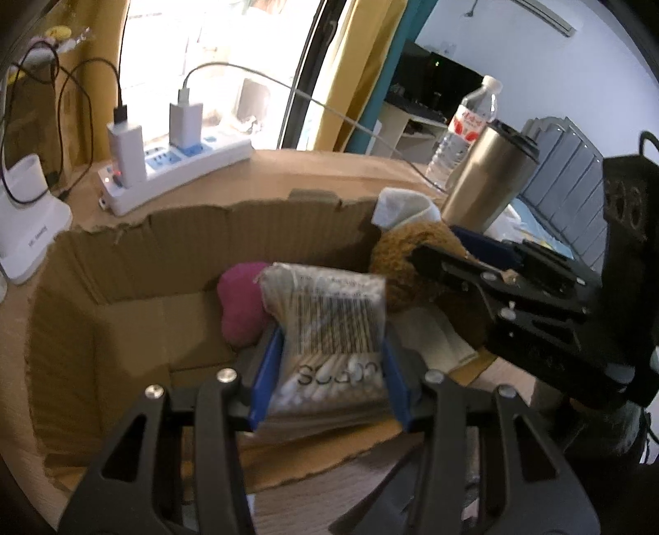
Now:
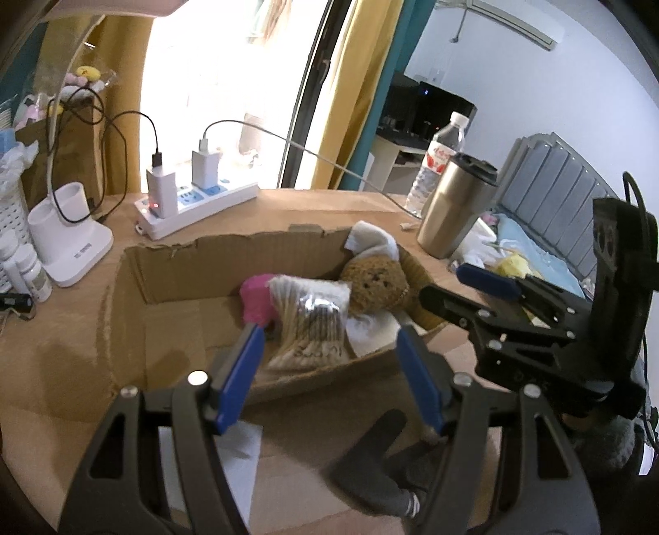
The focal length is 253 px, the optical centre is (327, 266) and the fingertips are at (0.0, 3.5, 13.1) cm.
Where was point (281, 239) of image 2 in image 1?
[277, 211]
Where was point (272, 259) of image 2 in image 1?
[264, 242]
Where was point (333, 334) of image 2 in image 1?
[366, 345]
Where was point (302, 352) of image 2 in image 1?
[313, 376]
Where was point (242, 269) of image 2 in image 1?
[222, 256]
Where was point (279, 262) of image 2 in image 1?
[274, 246]
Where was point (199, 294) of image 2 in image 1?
[166, 290]
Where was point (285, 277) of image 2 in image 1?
[283, 266]
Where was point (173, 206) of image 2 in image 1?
[140, 172]
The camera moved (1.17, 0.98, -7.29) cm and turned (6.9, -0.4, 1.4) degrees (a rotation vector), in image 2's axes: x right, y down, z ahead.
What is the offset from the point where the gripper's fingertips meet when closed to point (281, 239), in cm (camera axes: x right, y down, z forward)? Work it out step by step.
Same point in image 1: (277, 211)
Lens distortion: small
With the camera's turn undone = (277, 211) rotated by (-6.9, 0.4, -1.4) degrees = (279, 243)
Shift in y = 243 - 239 = 4 px, too small to triangulate
Depth by eye ~ 22.0 cm
Right of the camera = (x - centre x) * depth / focal length = (281 - 327) * 22.0 / 253 = -4.0 cm
Down from the camera = (y - centre y) * depth / focal length = (239 - 266) * 22.0 / 253 = -2.3 cm
From the fingertips = (right, down, depth) - fingertips = (-4.0, -2.3, 22.0) - (0.0, 3.5, 13.1) = (-4.0, -5.8, 8.9) cm
If I closed now, would that point be between the fingertips? no
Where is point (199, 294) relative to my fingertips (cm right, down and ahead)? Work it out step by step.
Same point in image 1: (166, 290)
Lens distortion: too large to triangulate
Depth by eye ~ 21.3 cm
Right of the camera ~ -11.8 cm
Down from the camera ~ 2.6 cm
From the fingertips = (right, down, depth) - fingertips = (-11.8, 2.6, 21.3) - (0.0, 3.5, 13.1) = (-11.8, -0.9, 8.2) cm
If I closed now, would that point be between the fingertips? no
